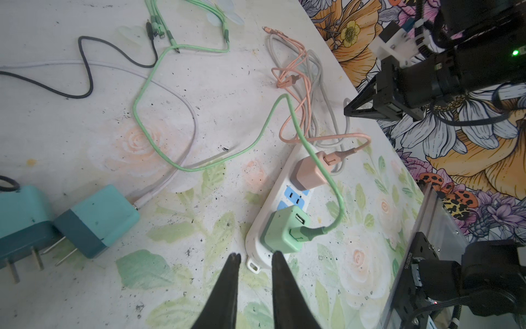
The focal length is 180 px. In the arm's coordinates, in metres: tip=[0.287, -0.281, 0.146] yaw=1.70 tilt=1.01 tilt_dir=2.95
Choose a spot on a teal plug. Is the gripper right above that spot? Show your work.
Teal plug: pixel (289, 218)
Going straight down, the gripper lands at: (198, 262)
Offset right in the picture ≈ 0.079 m
Offset up in the picture ≈ 0.039 m
Picture right, in the arm's axes = (cos(yaw), sin(yaw)) = (cos(1.70), sin(1.70)) = (-0.129, 0.992)
Picture up, in the arm's axes = (-sin(yaw), cos(yaw)) = (-0.992, -0.129)
Move = offset right × picture right + offset up × picture up = 0.079 × (-0.129, 0.992) + 0.039 × (-0.992, -0.129) = (-0.049, 0.073) m
Target = tip + move = (0.287, -0.281) + (-0.049, 0.073) = (0.238, -0.208) m
Distance to move = √((-0.049)² + 0.073²) = 0.088 m
Lined up (within 0.02 m)? 0.088 ≥ 0.02, so no
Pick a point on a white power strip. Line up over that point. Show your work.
White power strip: pixel (285, 195)
Going straight down, the gripper lands at: (198, 262)
Offset right in the picture ≈ 0.100 m
Offset up in the picture ≈ 0.074 m
Picture right, in the arm's axes = (cos(yaw), sin(yaw)) = (cos(1.70), sin(1.70)) = (-0.129, 0.992)
Picture up, in the arm's axes = (-sin(yaw), cos(yaw)) = (-0.992, -0.129)
Move = offset right × picture right + offset up × picture up = 0.100 × (-0.129, 0.992) + 0.074 × (-0.992, -0.129) = (-0.086, 0.090) m
Target = tip + move = (0.287, -0.281) + (-0.086, 0.090) = (0.201, -0.191) m
Distance to move = √((-0.086)² + 0.090²) = 0.124 m
Lined up before the move (within 0.02 m)? 0.124 ≥ 0.02, so no
